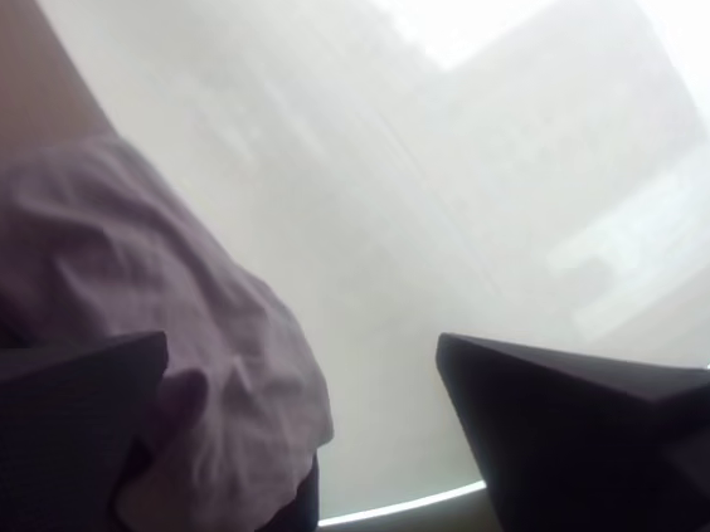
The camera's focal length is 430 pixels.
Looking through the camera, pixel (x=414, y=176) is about 464 mm away.
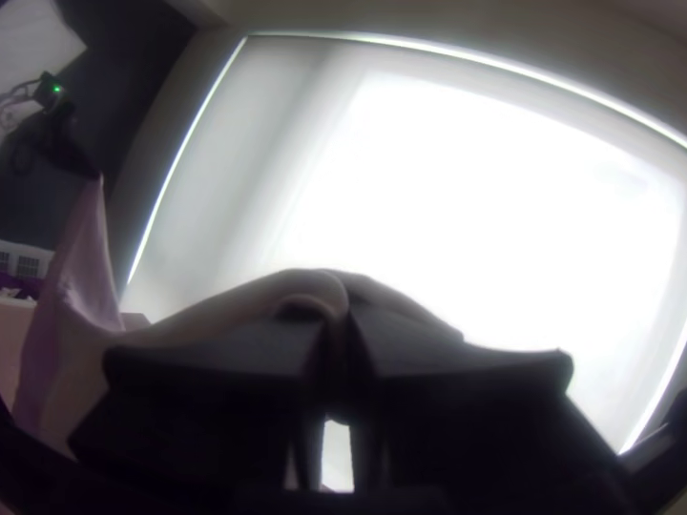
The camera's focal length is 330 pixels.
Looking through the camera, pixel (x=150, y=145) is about 1416 mm away.
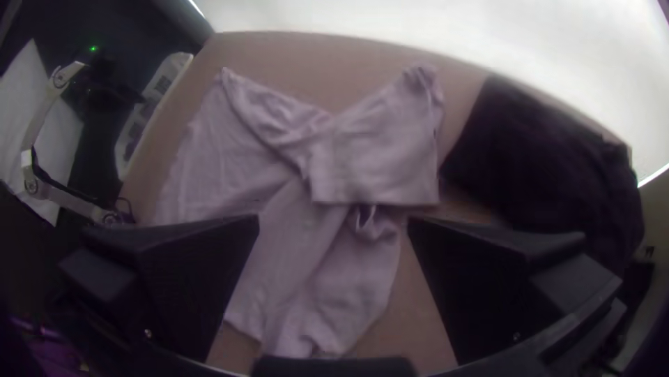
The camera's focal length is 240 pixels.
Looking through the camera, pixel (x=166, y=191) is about 475 mm away.
